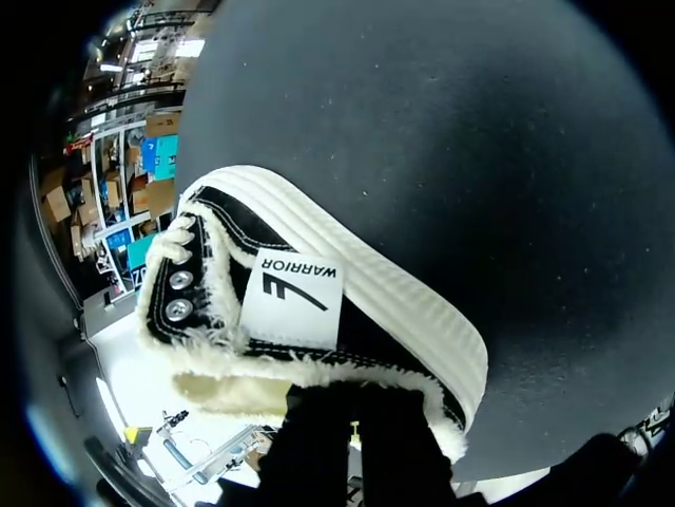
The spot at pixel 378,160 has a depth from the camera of 8.8 centimetres.
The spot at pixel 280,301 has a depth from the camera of 7.2 centimetres.
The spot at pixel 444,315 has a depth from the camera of 8.5 centimetres.
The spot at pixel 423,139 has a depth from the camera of 7.3 centimetres.
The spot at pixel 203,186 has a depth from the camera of 11.9 centimetres.
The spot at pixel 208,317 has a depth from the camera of 6.3 centimetres.
